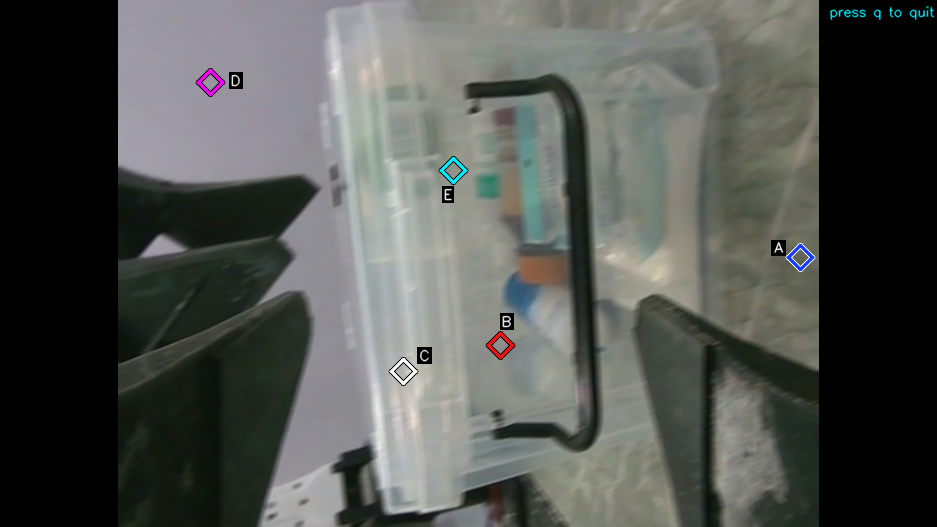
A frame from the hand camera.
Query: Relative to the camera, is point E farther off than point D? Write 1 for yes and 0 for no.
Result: 0
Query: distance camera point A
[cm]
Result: 16.9 cm
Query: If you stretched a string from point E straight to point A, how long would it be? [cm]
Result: 11.3 cm
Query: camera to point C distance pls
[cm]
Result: 16.6 cm
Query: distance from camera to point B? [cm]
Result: 18.2 cm
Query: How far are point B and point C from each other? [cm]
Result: 3.4 cm
